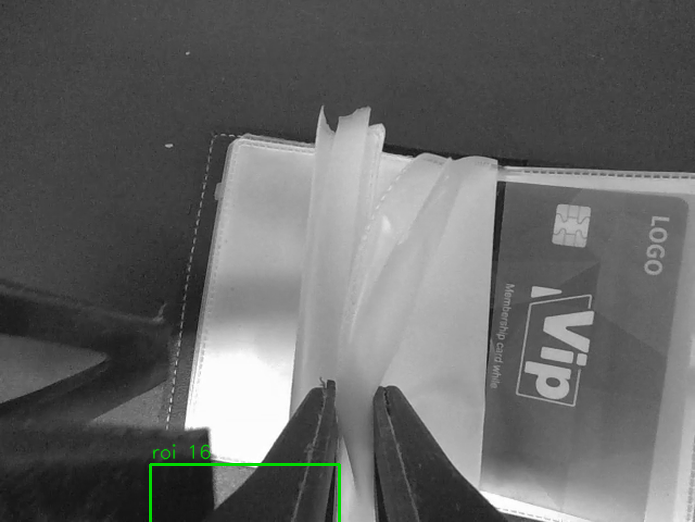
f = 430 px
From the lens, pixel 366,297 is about 0.109 m away.
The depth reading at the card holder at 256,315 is 0.127 m.
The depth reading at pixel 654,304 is 0.110 m.
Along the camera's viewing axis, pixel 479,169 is 0.112 m out.
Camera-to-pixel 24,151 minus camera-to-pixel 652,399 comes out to 0.038 m.
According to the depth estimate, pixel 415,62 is 0.134 m from the camera.
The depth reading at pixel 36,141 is 0.147 m.
